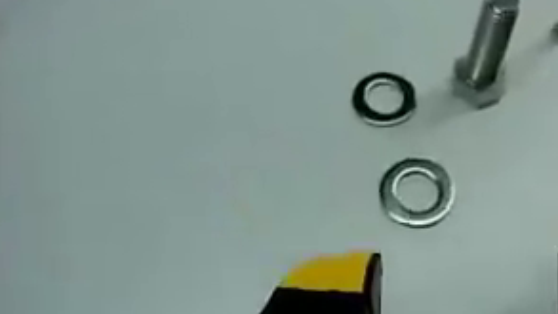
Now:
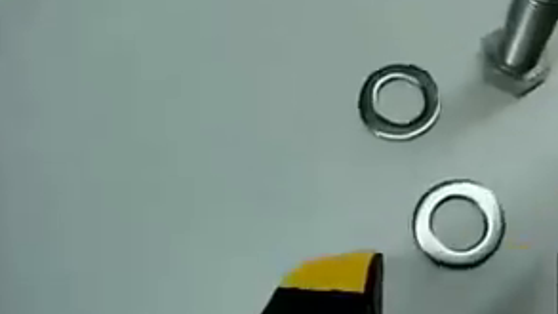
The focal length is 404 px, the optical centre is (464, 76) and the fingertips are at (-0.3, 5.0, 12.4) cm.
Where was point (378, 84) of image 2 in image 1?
[368, 86]
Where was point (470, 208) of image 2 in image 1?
[429, 182]
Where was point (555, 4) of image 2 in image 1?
[507, 23]
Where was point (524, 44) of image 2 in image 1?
[485, 60]
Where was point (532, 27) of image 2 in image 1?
[491, 45]
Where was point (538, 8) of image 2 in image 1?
[496, 27]
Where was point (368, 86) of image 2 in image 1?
[361, 86]
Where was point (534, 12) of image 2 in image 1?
[493, 31]
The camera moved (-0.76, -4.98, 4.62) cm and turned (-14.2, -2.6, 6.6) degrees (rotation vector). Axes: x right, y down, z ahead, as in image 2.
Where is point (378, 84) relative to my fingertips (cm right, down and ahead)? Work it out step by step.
Same point in image 1: (368, 86)
Lens distortion: small
With the camera's turn undone = (368, 86) rotated by (14.2, 2.6, -6.6) degrees = (381, -5)
Shift in y = -5 - 84 = -89 px
Pixels from centre = -5 - 76 = -81 px
Depth = (focal length * move down - pixels from centre * move ahead) / shift = (404 * (-4.98) - (-81) * 4.62) / (-89) = (-2011.92 - (-374.22)) / (-89) = -1637.7 / (-89) = 18.4 cm
Right of the camera = (x - centre x) * depth / focal length = (378 - 464) * 18.4 / 404 = -3.9 cm
Down from the camera = (y - centre y) * depth / focal length = (84 - 76) * 18.4 / 404 = 0.4 cm
Offset = (right, down, depth) - fingertips = (-3.9, 0.4, 18.4) - (-0.3, 5.0, 12.4) = (-3.6, -4.6, 6.0) cm
Between the fingers? no
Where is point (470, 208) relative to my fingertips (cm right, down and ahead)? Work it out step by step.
Same point in image 1: (429, 182)
Lens distortion: small
With the camera's turn undone = (429, 182) rotated by (14.2, 2.6, -6.6) degrees = (455, 82)
Shift in y = 82 - 208 = -126 px
Pixels from centre = 82 - 76 = 6 px
Depth = (focal length * move down - pixels from centre * move ahead) / shift = (404 * (-4.98) - 6 * 4.62) / (-126) = (-2011.92 - 27.72) / (-126) = -2039.64 / (-126) = 16.2 cm
Right of the camera ~ 0.2 cm
Down from the camera ~ 5.5 cm
Offset = (right, down, depth) - fingertips = (0.2, 5.5, 16.2) - (-0.3, 5.0, 12.4) = (0.5, 0.5, 3.8) cm
Between the fingers? no
